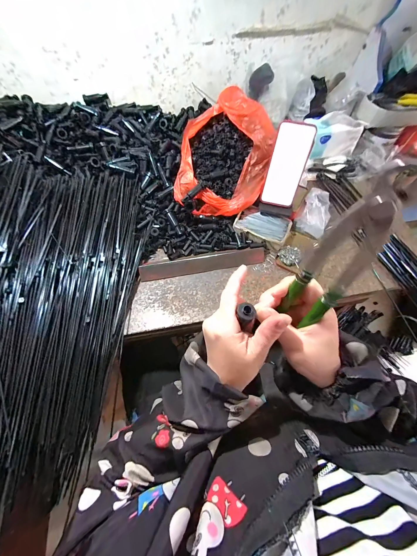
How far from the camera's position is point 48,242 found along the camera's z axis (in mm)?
426

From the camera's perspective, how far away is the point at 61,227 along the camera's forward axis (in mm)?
446

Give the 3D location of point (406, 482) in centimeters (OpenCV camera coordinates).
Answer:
(15.5, 16.0, 16.9)

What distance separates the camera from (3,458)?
0.298 metres

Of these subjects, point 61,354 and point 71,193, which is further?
point 71,193

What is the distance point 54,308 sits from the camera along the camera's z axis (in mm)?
394

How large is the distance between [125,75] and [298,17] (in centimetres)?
47.9

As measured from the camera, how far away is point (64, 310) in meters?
0.398

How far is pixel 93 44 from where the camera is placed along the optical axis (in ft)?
1.743

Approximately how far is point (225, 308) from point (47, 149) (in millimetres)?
680

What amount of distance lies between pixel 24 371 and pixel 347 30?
1.109 meters

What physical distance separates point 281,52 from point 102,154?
58.4 cm

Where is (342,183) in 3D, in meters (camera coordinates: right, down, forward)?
(0.410, -0.289, 0.661)

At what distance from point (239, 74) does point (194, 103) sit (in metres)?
0.151

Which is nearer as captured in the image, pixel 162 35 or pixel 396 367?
pixel 162 35

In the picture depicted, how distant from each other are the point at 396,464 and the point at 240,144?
0.597 m

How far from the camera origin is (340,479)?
196 millimetres

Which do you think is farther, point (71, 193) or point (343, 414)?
point (71, 193)

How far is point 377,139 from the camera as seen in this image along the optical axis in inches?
26.28

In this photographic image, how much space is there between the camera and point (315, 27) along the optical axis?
58.3cm

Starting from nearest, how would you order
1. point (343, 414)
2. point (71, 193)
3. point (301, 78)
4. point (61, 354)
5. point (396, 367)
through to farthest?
1. point (343, 414)
2. point (61, 354)
3. point (71, 193)
4. point (301, 78)
5. point (396, 367)

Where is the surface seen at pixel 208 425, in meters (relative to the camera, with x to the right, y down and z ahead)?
(0.000, 0.148, 0.216)

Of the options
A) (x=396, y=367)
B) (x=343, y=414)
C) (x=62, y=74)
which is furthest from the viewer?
(x=396, y=367)
